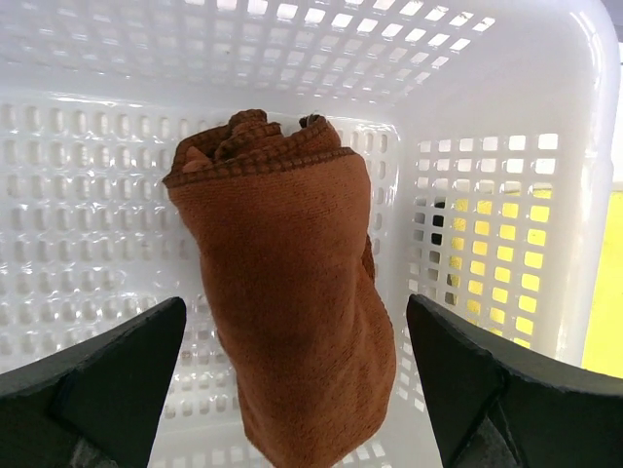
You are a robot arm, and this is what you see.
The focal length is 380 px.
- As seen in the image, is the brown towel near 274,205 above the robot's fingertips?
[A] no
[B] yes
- [B]
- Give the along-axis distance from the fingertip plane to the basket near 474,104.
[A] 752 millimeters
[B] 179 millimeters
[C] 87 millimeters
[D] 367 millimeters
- [C]
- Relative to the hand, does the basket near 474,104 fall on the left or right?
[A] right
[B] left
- [A]
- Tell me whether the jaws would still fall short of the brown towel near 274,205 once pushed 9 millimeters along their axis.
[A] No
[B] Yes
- [B]
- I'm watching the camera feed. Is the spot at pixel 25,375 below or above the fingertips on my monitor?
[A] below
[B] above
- [A]
